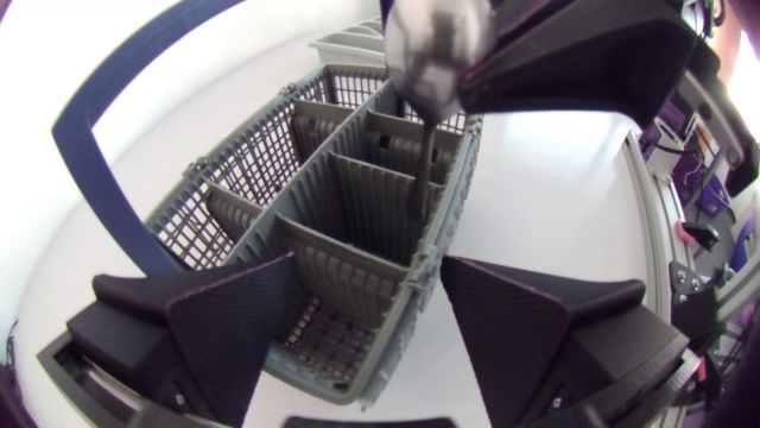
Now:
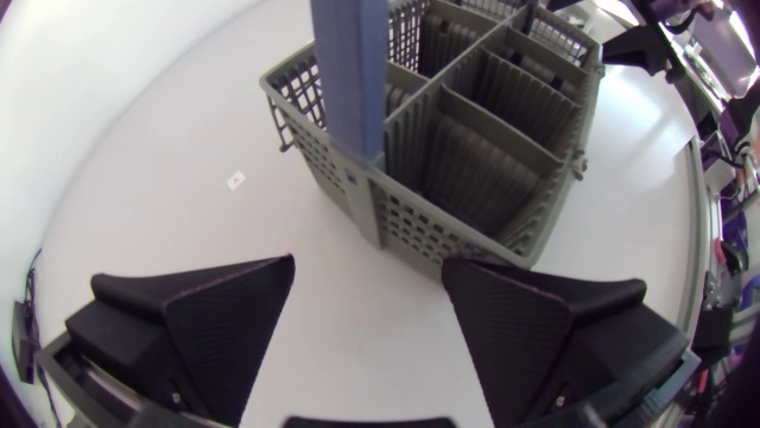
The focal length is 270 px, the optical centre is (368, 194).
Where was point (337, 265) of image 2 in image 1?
hidden
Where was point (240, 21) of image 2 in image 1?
[176, 115]
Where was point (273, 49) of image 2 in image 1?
[199, 144]
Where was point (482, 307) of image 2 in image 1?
on the gripper
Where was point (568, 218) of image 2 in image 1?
hidden
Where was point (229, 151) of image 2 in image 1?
hidden
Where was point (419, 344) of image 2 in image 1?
[316, 403]
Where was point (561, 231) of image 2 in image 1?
hidden
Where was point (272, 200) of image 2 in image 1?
hidden
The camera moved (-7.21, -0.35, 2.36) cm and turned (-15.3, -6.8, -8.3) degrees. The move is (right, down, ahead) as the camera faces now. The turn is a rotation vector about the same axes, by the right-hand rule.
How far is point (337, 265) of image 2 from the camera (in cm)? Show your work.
In image 1: hidden, so can't triangulate
Depth by eye ≈ 19.7 cm
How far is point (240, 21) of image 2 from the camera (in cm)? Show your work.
In image 1: (176, 115)
Lens distortion: too large to triangulate
Depth by eye ≈ 41.6 cm
